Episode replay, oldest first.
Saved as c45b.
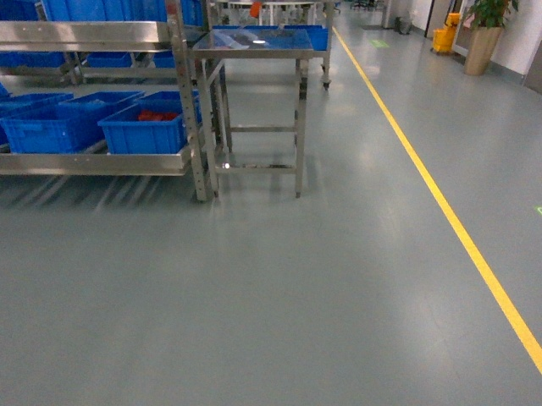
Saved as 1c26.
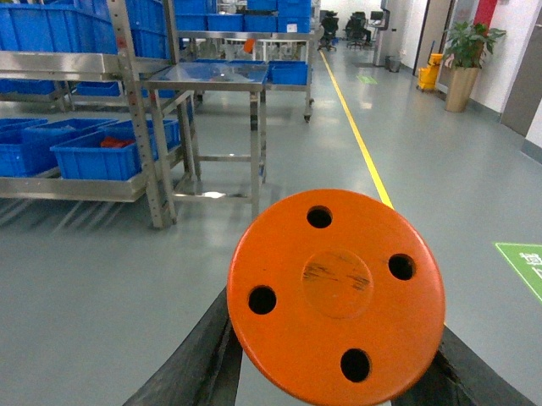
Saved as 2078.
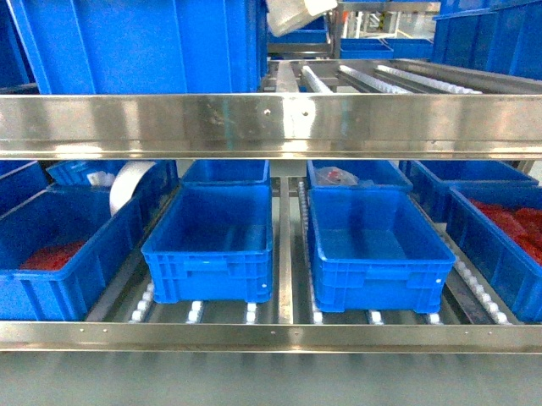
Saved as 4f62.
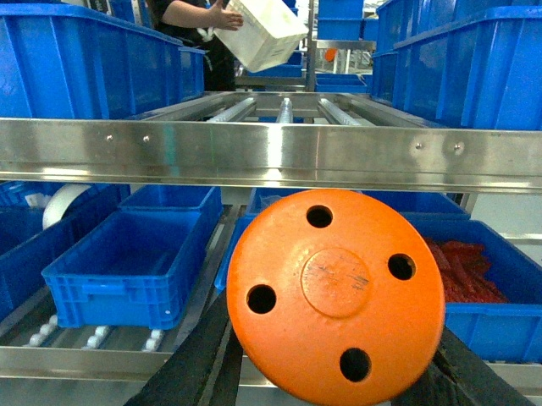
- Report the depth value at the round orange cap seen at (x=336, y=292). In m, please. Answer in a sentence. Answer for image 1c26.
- The photo places the round orange cap seen at (x=336, y=292) at a depth of 0.067 m.
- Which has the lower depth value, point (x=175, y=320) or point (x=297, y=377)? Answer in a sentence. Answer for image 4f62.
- Point (x=175, y=320) and point (x=297, y=377) differ in depth, and the closer of them is point (x=297, y=377).
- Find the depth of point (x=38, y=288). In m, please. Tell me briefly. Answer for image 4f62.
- Point (x=38, y=288) has a depth from the camera of 1.025 m.
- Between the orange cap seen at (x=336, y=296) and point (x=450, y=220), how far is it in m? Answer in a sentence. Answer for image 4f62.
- In the real scene, point (x=450, y=220) and the orange cap seen at (x=336, y=296) are separated by 1.236 m, point to point.
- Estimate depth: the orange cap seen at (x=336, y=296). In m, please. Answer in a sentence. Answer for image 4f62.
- Measured from the camera, the orange cap seen at (x=336, y=296) is 0.066 m away.
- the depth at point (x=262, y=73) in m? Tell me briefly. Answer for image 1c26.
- The depth of point (x=262, y=73) is 1.792 m.
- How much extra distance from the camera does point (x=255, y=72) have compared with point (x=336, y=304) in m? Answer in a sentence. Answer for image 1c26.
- The additional distance from the camera to point (x=255, y=72), beyond point (x=336, y=304), is 1.754 m.
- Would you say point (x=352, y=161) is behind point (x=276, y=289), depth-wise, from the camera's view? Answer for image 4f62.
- Yes
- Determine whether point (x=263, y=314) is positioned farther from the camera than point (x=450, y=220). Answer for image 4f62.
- No
